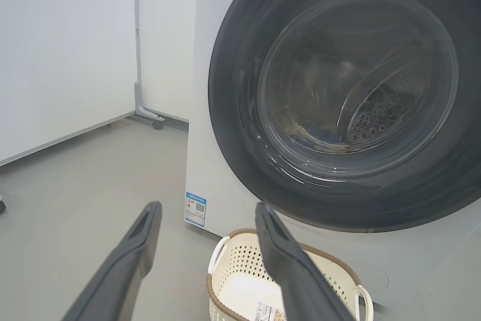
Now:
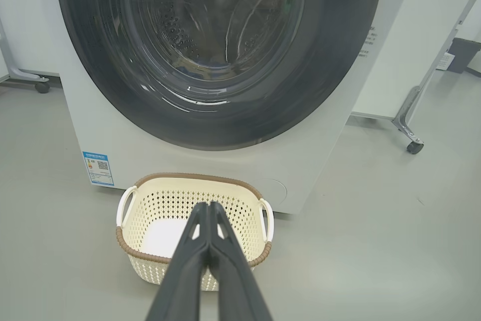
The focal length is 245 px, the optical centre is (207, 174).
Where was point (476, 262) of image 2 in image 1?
out of view
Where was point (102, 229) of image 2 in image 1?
[186, 268]
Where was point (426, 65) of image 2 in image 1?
out of view
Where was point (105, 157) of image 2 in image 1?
[204, 201]
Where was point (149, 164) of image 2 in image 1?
[243, 219]
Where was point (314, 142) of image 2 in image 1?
[434, 241]
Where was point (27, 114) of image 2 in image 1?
[143, 145]
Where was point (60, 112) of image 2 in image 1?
[167, 148]
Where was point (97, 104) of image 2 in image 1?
[212, 158]
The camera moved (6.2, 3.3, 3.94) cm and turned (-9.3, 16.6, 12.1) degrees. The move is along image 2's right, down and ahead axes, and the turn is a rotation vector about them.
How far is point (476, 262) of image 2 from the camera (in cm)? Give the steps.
In image 1: out of view, so can't triangulate
Depth by eye ≈ 61.7 cm
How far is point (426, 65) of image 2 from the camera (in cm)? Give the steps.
In image 1: out of view, so can't triangulate
Depth by eye ≈ 97.0 cm
